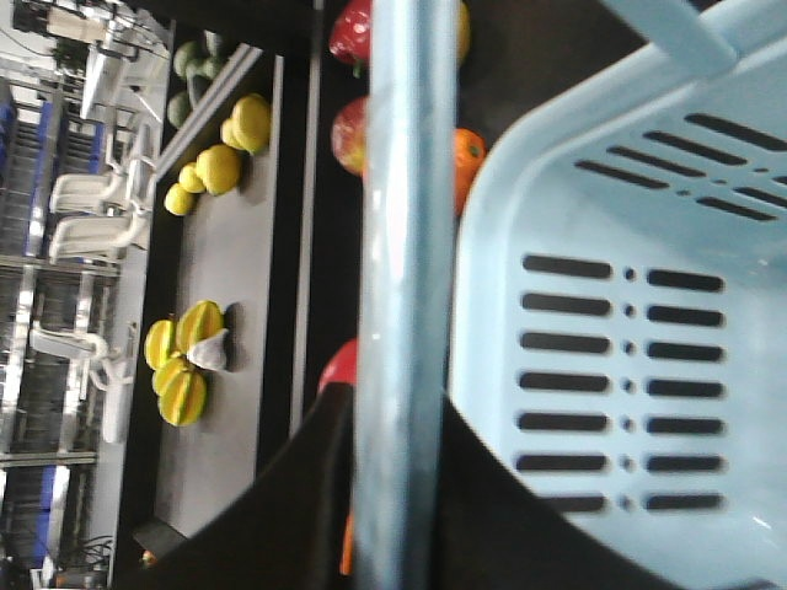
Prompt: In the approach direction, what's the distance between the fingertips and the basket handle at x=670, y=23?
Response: 59 millimetres

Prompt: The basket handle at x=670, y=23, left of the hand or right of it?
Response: right

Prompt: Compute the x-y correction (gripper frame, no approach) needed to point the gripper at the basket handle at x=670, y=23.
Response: right by 72 millimetres / up by 73 millimetres

